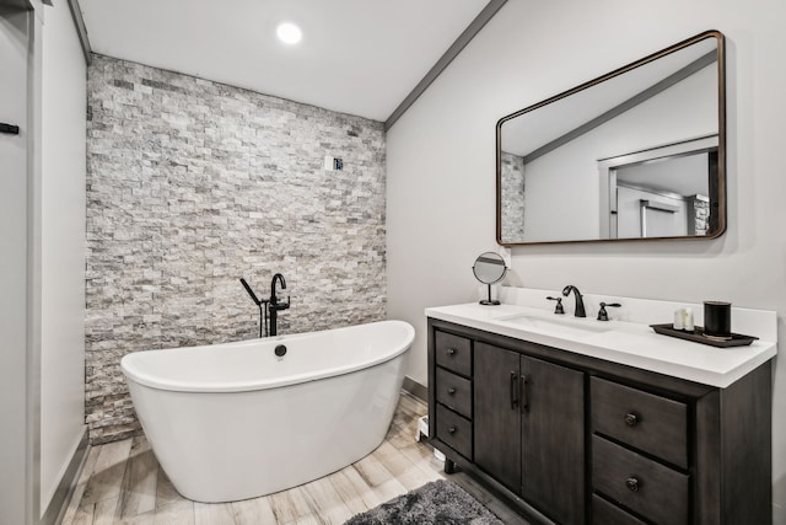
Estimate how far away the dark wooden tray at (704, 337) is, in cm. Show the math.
Edge pixels: (650, 326), (752, 343)
Physical span ≈ 35.2 cm
Span in the image = √((752 - 650)² + (343 - 326)²) = 103 px
Focal length ≈ 340 px
Distance from the camera = focal length · physical span / span in the image = 340 · 35.2 / 103 = 116.2 cm
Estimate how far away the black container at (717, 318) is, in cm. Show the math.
Edge pixels: (717, 301), (717, 336)
Physical span ≈ 12.2 cm
Span in the image = 336 - 301 = 35 px
Distance from the camera = focal length · physical span / span in the image = 340 · 12.2 / 35 = 118.5 cm
